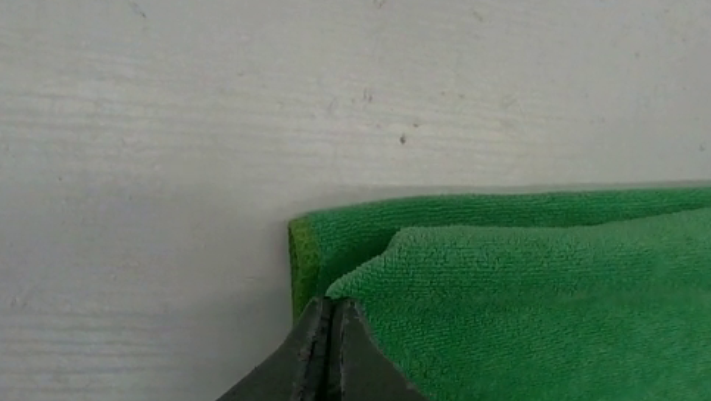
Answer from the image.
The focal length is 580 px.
Does the green cloth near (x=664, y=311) lie on the left-hand or right-hand side of the gripper?
=> right
How much more must the gripper move forward for its fingers to be level with the green cloth?
=> 0.025 meters
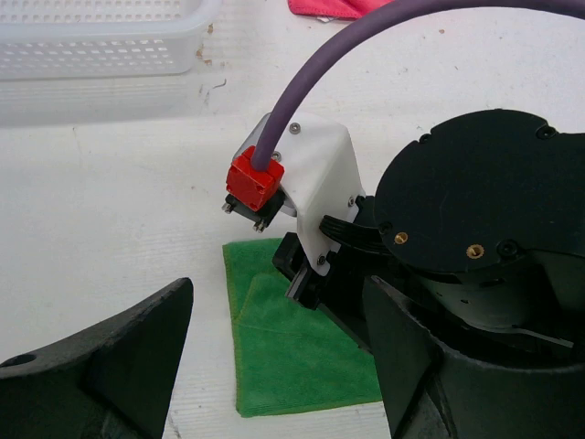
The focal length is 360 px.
Does the basket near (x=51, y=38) lie on the left-hand or right-hand side of the gripper?
=> left
How much more must the gripper move forward for its fingers to be level with the green cloth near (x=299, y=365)?
=> 0.031 meters
